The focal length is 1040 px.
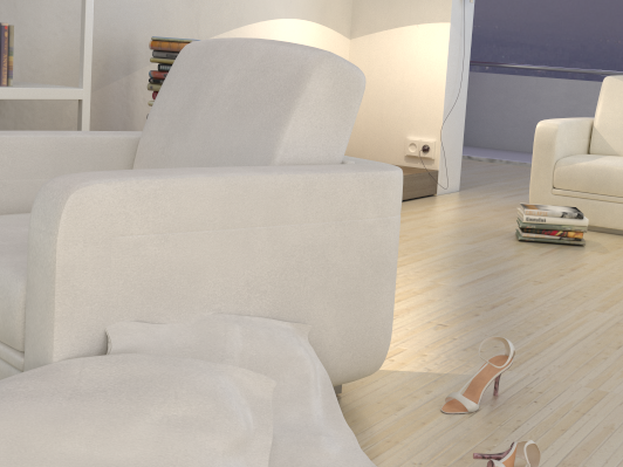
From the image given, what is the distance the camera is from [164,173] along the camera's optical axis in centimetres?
207

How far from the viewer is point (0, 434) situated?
5.94ft

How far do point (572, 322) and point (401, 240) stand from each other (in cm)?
149

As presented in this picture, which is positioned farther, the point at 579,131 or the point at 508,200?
the point at 508,200

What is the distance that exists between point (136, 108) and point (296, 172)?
9.95 ft

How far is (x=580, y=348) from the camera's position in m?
3.13

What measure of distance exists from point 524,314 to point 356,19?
362 centimetres

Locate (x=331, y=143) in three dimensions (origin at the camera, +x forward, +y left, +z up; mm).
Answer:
(2459, -49, 214)

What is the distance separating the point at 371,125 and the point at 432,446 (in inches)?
182

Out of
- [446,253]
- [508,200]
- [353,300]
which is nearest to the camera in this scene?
[353,300]

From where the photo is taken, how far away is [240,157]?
246 cm

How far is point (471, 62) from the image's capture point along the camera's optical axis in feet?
33.7

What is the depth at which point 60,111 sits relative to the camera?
472 centimetres

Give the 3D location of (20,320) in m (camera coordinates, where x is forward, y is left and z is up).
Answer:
(2.07, 0.56, -0.17)

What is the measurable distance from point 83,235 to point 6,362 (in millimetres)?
370

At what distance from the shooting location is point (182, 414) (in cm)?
188

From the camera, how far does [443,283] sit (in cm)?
395

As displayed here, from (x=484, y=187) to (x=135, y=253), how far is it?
5.34m

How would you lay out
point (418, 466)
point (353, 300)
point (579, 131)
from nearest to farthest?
point (418, 466) < point (353, 300) < point (579, 131)

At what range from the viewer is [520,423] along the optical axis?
8.03 ft

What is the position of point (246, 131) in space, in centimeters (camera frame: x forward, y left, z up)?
(247, 15, 24)

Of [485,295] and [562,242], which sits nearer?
[485,295]

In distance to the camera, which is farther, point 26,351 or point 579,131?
point 579,131
